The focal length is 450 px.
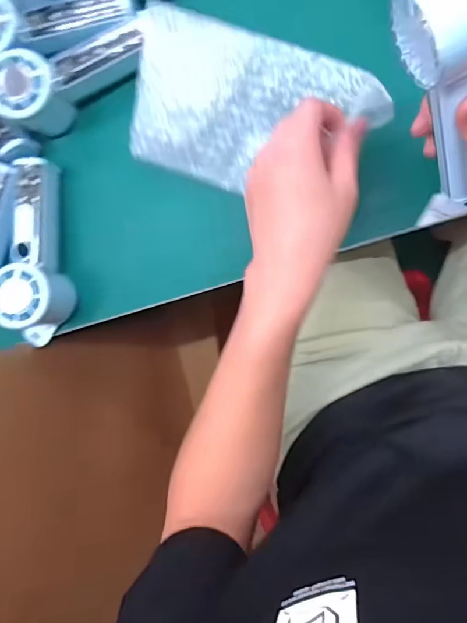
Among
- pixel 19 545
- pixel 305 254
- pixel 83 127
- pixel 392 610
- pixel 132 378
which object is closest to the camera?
pixel 392 610

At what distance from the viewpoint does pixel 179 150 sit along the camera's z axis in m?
0.397

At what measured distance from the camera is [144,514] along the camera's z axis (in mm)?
473

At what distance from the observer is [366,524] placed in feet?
0.916

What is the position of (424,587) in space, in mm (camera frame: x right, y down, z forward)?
(93, 134, 217)

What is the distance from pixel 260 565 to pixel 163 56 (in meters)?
0.383

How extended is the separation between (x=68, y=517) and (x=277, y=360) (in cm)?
22.8

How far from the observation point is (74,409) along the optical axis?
438 mm

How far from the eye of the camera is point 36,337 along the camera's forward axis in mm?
479

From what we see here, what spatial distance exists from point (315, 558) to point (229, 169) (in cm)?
30.5

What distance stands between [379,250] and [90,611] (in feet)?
1.481

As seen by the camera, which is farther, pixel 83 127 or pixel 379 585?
pixel 83 127

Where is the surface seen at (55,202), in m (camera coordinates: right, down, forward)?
(-0.170, -0.105, 0.446)

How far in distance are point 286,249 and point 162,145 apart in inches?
6.57

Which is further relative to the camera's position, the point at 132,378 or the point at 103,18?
the point at 132,378

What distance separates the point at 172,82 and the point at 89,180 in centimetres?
13.5

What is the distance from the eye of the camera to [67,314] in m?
0.457

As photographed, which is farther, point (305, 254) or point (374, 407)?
point (374, 407)

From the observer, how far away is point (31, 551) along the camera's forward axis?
363 millimetres

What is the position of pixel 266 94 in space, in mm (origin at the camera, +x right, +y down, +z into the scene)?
(27, -174, 360)

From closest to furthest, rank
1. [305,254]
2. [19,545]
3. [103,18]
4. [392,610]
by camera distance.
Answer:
1. [392,610]
2. [305,254]
3. [19,545]
4. [103,18]

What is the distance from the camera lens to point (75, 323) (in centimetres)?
47.6

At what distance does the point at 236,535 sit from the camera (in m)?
0.351
